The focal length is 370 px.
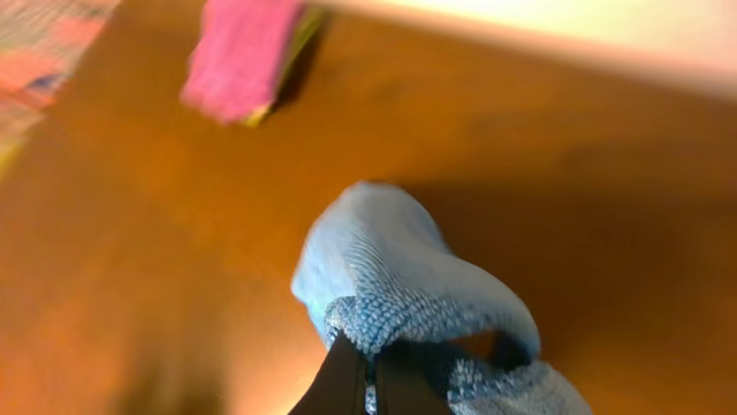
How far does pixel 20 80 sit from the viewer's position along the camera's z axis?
80.7cm

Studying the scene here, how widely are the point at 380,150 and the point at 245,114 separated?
0.586 ft

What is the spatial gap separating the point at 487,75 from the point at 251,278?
326 mm

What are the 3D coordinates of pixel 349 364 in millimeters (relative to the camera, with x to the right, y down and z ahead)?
(-3, 29, 67)

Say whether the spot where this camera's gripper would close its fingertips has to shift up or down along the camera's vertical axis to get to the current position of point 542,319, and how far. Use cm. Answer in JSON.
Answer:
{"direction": "down", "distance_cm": 5.6}

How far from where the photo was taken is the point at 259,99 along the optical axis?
418mm

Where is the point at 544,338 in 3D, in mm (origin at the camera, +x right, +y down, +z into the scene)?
(141, 104, 292)

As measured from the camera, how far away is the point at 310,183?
415 mm

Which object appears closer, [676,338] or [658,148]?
[676,338]

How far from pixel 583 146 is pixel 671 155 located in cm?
6.4

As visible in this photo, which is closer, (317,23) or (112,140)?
(317,23)

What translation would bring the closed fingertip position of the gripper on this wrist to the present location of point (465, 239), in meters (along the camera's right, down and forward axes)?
(0.091, -0.005, 0.242)

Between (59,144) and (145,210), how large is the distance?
275 millimetres

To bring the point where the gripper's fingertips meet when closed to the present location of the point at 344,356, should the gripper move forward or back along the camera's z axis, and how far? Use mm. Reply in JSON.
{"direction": "back", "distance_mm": 25}

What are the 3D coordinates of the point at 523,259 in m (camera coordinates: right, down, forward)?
(0.134, 0.046, 0.315)

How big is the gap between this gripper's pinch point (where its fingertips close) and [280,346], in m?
0.305

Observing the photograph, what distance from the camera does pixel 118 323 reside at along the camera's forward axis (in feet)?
1.490

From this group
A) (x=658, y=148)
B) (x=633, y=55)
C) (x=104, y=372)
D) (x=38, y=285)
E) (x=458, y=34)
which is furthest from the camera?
(x=38, y=285)

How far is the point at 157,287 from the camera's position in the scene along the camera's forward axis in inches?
17.68

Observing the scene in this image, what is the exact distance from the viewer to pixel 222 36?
17.32 inches

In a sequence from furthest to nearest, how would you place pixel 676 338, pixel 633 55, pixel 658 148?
1. pixel 633 55
2. pixel 658 148
3. pixel 676 338

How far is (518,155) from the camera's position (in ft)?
1.126

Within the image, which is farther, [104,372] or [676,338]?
[104,372]

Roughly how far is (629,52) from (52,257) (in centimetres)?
75.4

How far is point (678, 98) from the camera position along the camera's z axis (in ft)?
1.017

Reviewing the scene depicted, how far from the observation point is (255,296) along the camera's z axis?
0.397m

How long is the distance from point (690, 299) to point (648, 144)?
0.409 feet
